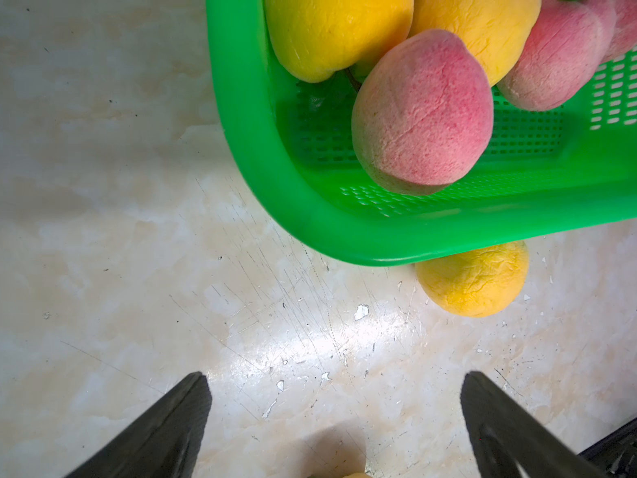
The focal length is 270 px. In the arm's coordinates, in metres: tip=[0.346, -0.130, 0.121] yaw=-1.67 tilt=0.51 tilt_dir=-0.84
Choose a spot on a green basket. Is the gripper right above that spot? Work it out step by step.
Green basket: pixel (618, 157)
Spot straight below the gripper: (278, 297)
Error right in the picture ≈ 0.309 m
Error up in the picture ≈ 0.101 m
Picture right, in the arm's axes = (cos(yaw), sin(yaw)) = (cos(-1.67), sin(-1.67)) = (-0.099, -0.995)
Picture up, in the arm's axes = (-sin(yaw), cos(yaw)) = (0.995, -0.099)
Move = error right · picture right + error up · picture up = 0.309 · (-0.099, -0.995) + 0.101 · (0.995, -0.099) = (0.070, -0.317) m
Target = tip + move = (0.346, -0.130) + (0.070, -0.317) = (0.416, -0.447) m
Distance to move = √(0.070² + (-0.317)²) = 0.325 m
Lined up (within 0.02 m)? 0.325 ≥ 0.02, so no
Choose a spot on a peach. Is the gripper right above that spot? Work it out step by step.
Peach: pixel (422, 116)
Spot straight below the gripper: (278, 297)
Error right in the picture ≈ 0.049 m
Error up in the picture ≈ 0.096 m
Picture right, in the arm's axes = (cos(yaw), sin(yaw)) = (cos(-1.67), sin(-1.67)) = (-0.099, -0.995)
Picture up, in the arm's axes = (-sin(yaw), cos(yaw)) = (0.995, -0.099)
Move = error right · picture right + error up · picture up = 0.049 · (-0.099, -0.995) + 0.096 · (0.995, -0.099) = (0.091, -0.058) m
Target = tip + move = (0.346, -0.130) + (0.091, -0.058) = (0.437, -0.188) m
Distance to move = √(0.091² + (-0.058)²) = 0.108 m
Lined up (within 0.02 m)? 0.108 ≥ 0.02, so no
